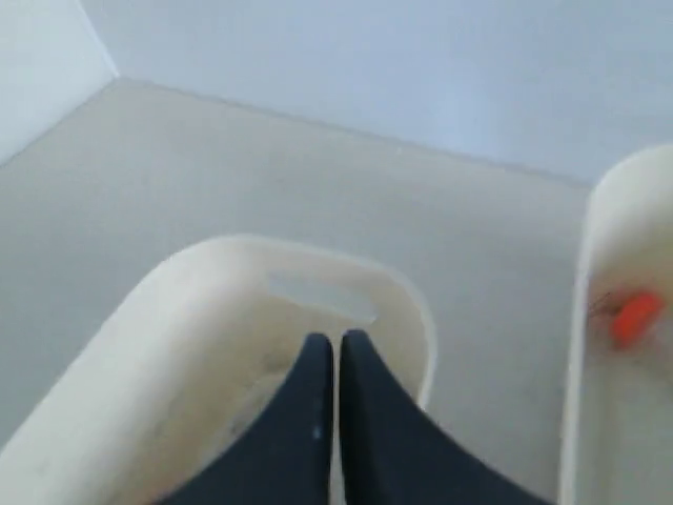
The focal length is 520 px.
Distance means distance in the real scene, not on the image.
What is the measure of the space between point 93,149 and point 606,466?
0.64 meters

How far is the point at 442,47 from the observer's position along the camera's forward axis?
43.4cm

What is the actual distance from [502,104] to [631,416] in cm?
25.4

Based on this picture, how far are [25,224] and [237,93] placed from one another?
0.29 m

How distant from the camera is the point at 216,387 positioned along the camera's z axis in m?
0.37

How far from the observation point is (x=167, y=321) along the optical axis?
1.035 feet

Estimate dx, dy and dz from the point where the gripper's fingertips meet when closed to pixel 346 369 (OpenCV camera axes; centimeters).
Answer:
(0.3, -0.5, -2.2)

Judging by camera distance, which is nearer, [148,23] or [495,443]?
[495,443]

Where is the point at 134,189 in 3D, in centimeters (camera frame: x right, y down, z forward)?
(-22.6, -4.4, 58.8)

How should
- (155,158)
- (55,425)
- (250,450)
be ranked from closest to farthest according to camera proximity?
(250,450), (55,425), (155,158)

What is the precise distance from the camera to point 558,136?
43.3cm

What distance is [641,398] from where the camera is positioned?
1.088 ft

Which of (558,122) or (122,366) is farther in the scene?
(558,122)

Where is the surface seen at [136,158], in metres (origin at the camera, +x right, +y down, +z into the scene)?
(-0.241, -0.086, 0.632)

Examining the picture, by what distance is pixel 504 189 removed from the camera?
1.559 feet

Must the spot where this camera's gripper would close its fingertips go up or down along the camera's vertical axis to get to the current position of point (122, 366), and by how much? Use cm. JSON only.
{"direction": "down", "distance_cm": 4.6}

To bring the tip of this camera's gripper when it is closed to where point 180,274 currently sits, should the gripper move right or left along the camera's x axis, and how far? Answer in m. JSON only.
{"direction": "left", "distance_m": 0.091}

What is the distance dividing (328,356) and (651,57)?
1.149 ft

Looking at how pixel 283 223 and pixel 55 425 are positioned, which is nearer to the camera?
pixel 55 425

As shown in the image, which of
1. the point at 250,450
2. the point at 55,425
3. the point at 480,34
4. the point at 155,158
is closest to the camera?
the point at 250,450

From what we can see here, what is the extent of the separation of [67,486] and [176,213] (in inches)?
12.06

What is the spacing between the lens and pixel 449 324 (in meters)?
0.39

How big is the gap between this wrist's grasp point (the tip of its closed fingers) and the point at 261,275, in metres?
0.20

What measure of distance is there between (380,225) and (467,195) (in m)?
0.09

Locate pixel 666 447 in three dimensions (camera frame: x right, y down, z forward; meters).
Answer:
(0.197, 0.130, 0.311)

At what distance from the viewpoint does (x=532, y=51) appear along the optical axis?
1.280 ft

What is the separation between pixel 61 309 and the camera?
483mm
